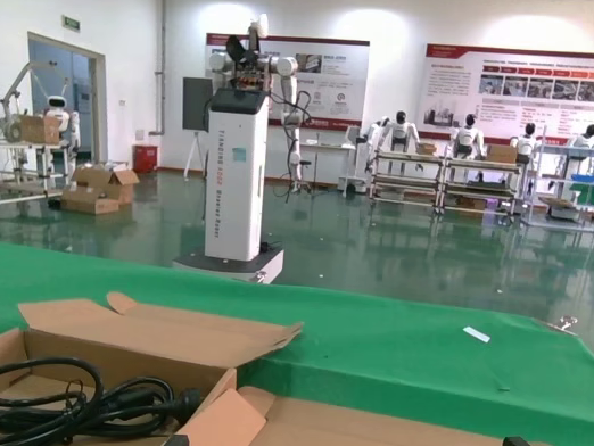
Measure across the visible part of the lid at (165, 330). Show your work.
True size ≈ 32.2 cm
Edge pixels: (19, 305), (276, 349)
Size in the image = √((276 − 19)² + (349 − 305)²) = 261 px
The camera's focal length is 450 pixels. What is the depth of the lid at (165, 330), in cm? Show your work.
Depth = focal length × true size / size in the image = 450 × 32.2 / 261 = 55.5 cm
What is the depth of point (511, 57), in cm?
592.8
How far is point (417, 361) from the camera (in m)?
0.573
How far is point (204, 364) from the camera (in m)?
0.442
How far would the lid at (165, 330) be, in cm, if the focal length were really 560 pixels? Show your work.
Depth = focal length × true size / size in the image = 560 × 32.2 / 261 = 69.1 cm
